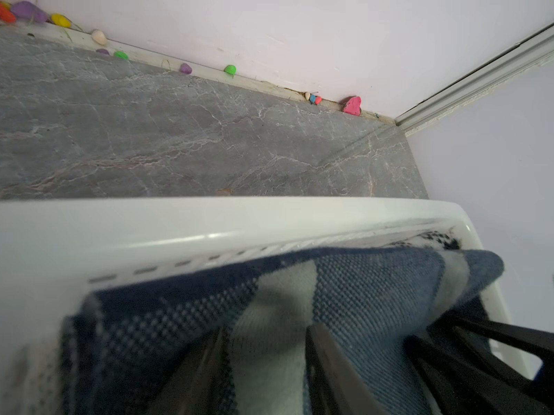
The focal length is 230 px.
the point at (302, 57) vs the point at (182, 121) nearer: point at (182, 121)
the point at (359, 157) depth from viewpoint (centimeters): 36
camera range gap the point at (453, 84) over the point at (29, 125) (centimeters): 36
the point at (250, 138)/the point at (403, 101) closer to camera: point at (250, 138)
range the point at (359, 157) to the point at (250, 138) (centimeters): 20
